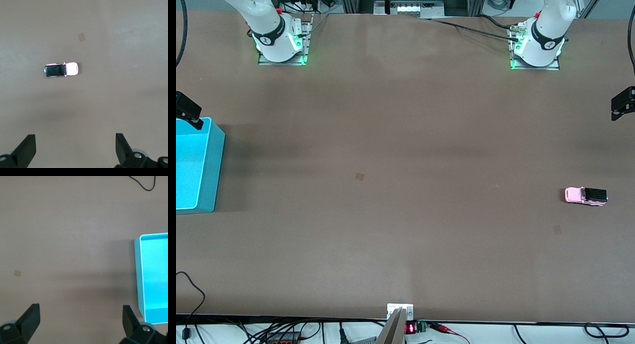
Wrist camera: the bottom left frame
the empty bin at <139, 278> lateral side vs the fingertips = Right
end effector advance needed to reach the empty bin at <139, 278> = 367mm
